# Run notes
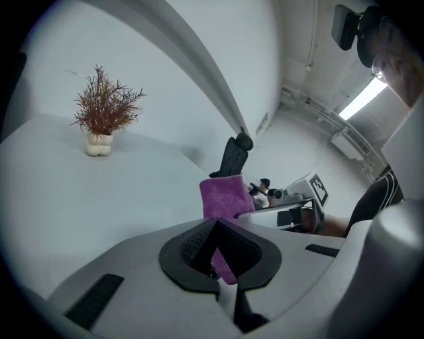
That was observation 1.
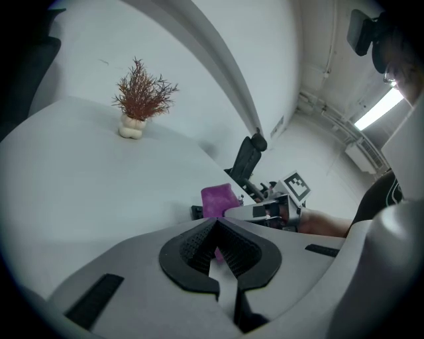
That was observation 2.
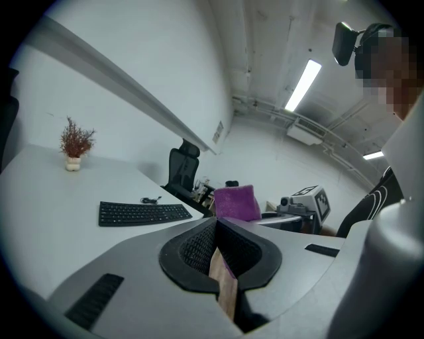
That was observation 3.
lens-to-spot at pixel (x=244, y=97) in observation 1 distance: 1022 mm
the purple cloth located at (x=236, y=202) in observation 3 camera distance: 161 mm
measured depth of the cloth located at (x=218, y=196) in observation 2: 210 mm
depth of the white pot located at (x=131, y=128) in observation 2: 294 mm
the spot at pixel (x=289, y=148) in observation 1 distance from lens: 2394 mm
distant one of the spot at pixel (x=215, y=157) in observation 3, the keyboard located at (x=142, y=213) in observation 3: The spot at pixel (x=215, y=157) in observation 3
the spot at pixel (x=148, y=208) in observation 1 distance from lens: 227 mm
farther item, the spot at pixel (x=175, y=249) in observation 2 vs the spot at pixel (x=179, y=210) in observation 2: The spot at pixel (x=179, y=210) in observation 2
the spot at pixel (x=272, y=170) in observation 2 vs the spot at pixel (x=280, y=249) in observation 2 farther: The spot at pixel (x=272, y=170) in observation 2
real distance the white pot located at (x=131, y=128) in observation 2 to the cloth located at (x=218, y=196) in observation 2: 386 mm
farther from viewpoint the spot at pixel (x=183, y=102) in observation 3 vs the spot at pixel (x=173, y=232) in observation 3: The spot at pixel (x=183, y=102) in observation 3
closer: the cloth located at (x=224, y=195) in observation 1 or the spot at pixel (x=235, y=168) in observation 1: The cloth located at (x=224, y=195) in observation 1
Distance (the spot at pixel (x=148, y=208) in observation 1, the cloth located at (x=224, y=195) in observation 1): 216 mm
